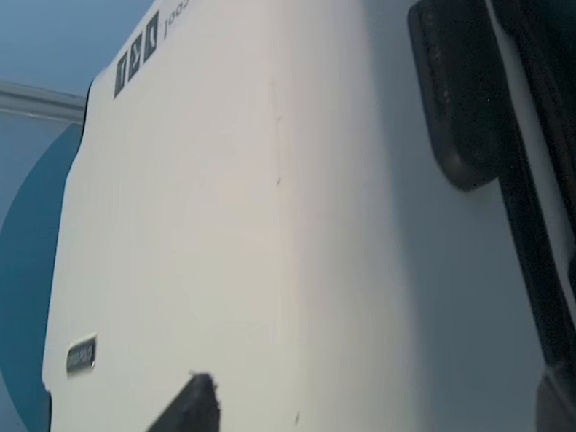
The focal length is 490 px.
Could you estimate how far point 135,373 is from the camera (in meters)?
0.273

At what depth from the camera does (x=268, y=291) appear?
183 millimetres

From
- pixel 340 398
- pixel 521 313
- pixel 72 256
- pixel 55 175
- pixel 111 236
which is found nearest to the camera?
pixel 340 398

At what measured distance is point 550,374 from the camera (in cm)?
9.0

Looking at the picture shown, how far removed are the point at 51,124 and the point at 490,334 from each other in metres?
0.839

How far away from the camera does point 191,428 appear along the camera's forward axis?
94 mm

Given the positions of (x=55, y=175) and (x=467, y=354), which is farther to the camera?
(x=55, y=175)

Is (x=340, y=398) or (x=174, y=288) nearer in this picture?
(x=340, y=398)

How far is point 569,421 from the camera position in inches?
3.16

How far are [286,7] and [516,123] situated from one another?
0.113m

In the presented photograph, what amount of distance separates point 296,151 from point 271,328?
0.058 meters

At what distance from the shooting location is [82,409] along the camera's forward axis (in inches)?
13.02

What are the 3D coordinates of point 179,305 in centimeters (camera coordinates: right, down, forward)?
(-4.6, 3.5, 23.8)

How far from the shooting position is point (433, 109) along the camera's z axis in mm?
178

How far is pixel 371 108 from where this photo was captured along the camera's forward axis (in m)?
0.172

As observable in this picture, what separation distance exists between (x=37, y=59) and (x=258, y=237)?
681mm

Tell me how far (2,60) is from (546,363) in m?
0.794

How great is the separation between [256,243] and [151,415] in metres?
0.106

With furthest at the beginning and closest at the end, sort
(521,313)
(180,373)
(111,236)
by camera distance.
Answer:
(111,236), (180,373), (521,313)

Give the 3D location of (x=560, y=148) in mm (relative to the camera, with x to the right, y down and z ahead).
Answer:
(131, -30, 217)

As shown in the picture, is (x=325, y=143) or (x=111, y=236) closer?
(x=325, y=143)

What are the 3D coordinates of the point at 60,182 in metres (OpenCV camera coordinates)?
(-0.357, -0.060, 0.858)

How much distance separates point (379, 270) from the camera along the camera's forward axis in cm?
16.1
